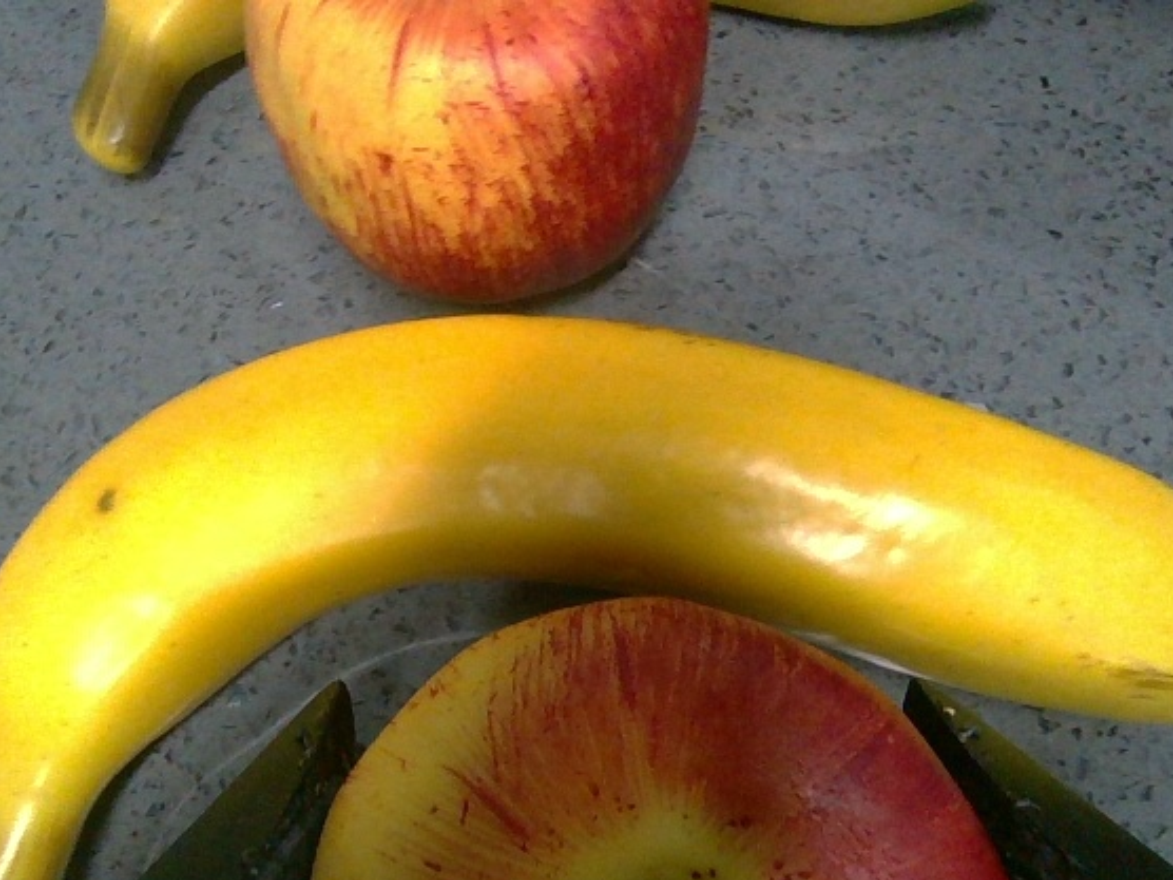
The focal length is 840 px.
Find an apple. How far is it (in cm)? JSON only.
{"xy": [488, 148], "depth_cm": 11.2}
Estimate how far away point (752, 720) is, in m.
0.071
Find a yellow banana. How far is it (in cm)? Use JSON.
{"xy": [914, 528], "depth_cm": 10.7}
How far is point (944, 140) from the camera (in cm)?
17.0
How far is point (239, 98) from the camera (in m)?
0.192
